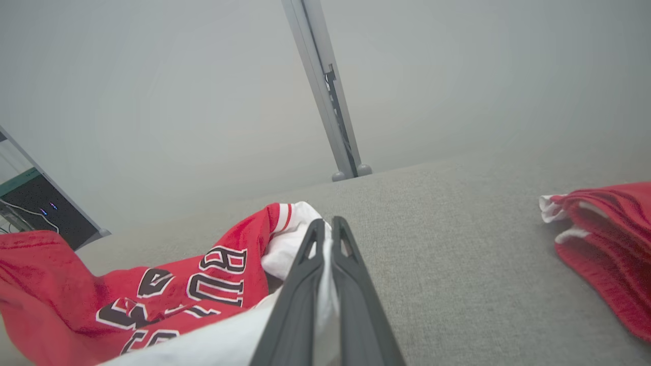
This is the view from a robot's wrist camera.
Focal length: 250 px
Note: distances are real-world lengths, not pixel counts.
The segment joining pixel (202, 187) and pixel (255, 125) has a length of 29 cm.
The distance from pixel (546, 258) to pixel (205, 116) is 73 cm.
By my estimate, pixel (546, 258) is 19 cm from the camera.
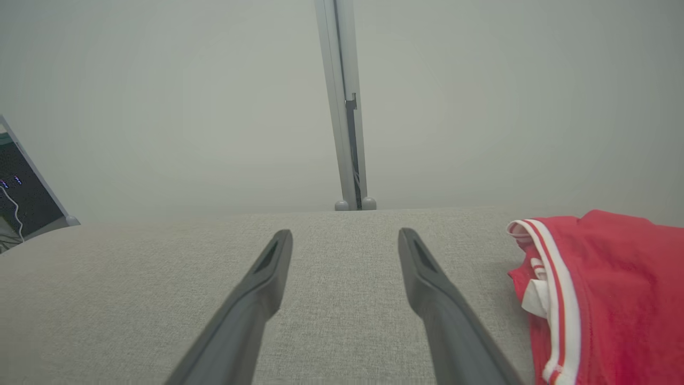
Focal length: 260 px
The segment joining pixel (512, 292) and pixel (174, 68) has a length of 77 cm.
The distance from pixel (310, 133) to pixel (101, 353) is 54 cm.
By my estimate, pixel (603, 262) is 18 cm from the camera.
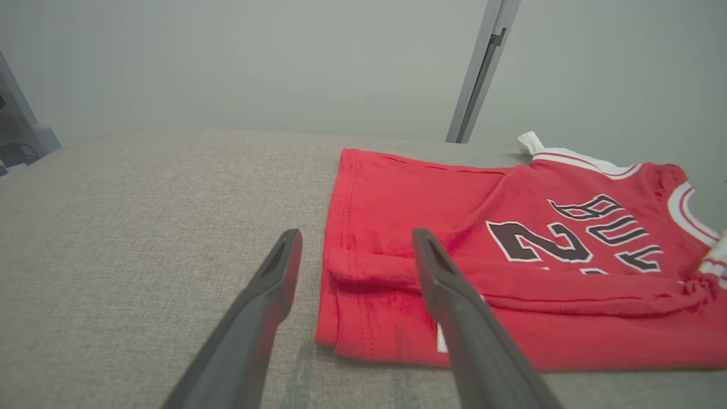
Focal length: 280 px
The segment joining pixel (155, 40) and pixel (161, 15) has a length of 5 cm.
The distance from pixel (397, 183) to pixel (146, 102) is 64 cm.
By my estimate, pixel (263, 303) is 7 cm from the camera.
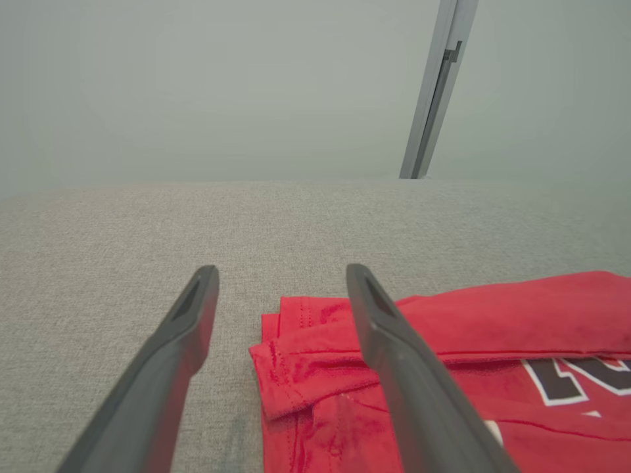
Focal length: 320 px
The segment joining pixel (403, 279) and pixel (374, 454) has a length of 12 cm.
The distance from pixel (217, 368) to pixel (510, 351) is 15 cm.
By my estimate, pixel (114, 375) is 16 cm from the camera.
